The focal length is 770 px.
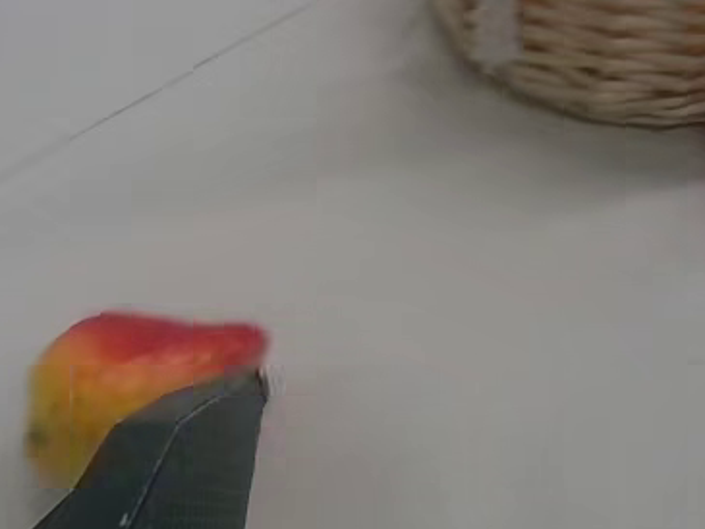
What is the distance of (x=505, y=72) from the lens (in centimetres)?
35.1

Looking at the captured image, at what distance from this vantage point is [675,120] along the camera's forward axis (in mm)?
322

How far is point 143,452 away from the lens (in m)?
0.072

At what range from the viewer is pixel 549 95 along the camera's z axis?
0.338 m

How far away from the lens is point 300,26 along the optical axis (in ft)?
1.299

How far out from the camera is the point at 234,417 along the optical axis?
9.1 cm

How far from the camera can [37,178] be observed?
1.071 ft

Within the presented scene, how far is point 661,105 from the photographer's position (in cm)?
31.6

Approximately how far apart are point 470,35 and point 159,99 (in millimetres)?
145

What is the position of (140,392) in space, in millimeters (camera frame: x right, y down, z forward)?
(-55, 34, 202)

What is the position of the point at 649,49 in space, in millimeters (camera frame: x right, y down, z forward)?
(118, -86, 300)

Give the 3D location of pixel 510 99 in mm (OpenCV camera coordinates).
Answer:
(72, -75, 347)

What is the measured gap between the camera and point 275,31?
0.393m

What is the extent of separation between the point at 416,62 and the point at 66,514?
33.0 centimetres

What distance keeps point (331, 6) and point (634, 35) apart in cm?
16.7
